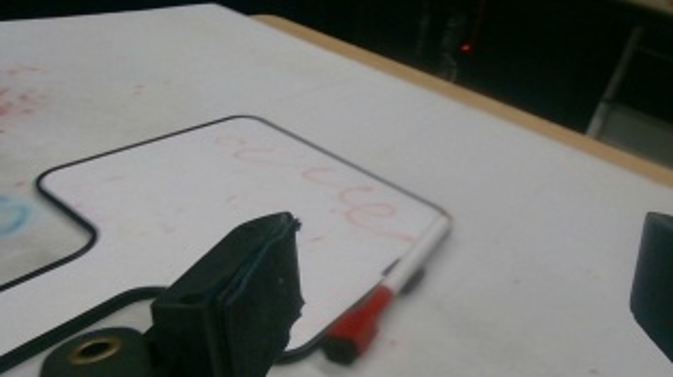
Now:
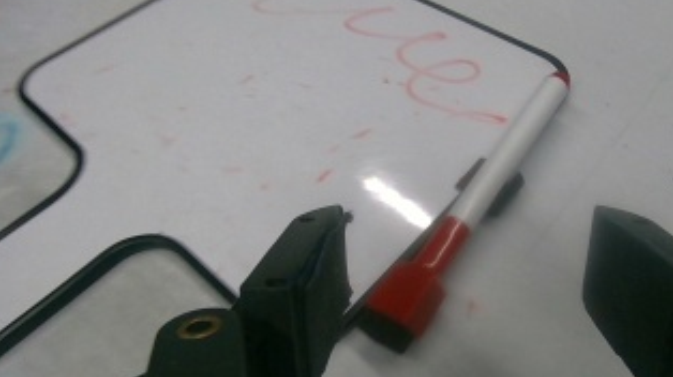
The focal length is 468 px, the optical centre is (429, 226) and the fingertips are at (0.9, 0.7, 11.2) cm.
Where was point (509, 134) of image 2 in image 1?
[415, 245]
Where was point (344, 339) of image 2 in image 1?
[306, 358]
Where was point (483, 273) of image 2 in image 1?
[399, 325]
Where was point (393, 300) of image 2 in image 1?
[347, 326]
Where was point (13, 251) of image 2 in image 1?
[26, 294]
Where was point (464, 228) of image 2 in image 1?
[391, 293]
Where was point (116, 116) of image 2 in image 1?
[126, 209]
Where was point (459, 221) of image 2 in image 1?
[389, 288]
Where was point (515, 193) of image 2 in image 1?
[419, 281]
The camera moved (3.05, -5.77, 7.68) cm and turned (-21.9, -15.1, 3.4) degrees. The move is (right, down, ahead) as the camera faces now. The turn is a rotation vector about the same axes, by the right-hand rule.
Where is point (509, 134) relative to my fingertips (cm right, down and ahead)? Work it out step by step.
Same point in image 1: (415, 245)
Lens distortion: small
With the camera's turn undone = (415, 245) rotated by (21.9, 15.1, -3.4) degrees = (540, 53)
Disparity in y = 53 - 134 = -81 px
Pixels from centre = 53 - 226 = -173 px
Depth = (focal length × move down - pixels from centre × move ahead) / disparity = (468 × (-5.77) - (-173) × 7.68) / (-81) = (-2700.36 - (-1328.64)) / (-81) = -1371.72 / (-81) = 16.9 cm
Right of the camera = (x - centre x) × depth / focal length = (509 - 429) × 16.9 / 468 = 2.9 cm
Down from the camera = (y - centre y) × depth / focal length = (134 - 226) × 16.9 / 468 = -3.3 cm
Offset = (right, down, depth) - fingertips = (2.9, -3.3, 16.9) - (0.9, 0.7, 11.2) = (2.0, -4.0, 5.7) cm
Is that point where the fingertips would close? no
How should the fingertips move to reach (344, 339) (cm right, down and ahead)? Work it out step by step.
Same point in image 1: (306, 358)
Lens distortion: small
With the camera's turn undone = (306, 358) rotated by (21.9, 15.1, -3.4) degrees = (438, 176)
Disparity in y = 176 - 339 = -163 px
Pixels from centre = 176 - 226 = -50 px
Depth = (focal length × move down - pixels from centre × move ahead) / disparity = (468 × (-5.77) - (-50) × 7.68) / (-163) = (-2700.36 - (-384)) / (-163) = -2316.36 / (-163) = 14.2 cm
Right of the camera = (x - centre x) × depth / focal length = (344 - 429) × 14.2 / 468 = -2.6 cm
Down from the camera = (y - centre y) × depth / focal length = (339 - 226) × 14.2 / 468 = 3.4 cm
Offset = (right, down, depth) - fingertips = (-2.6, 3.4, 14.2) - (0.9, 0.7, 11.2) = (-3.5, 2.7, 3.0) cm
Is that point where the fingertips would close? no
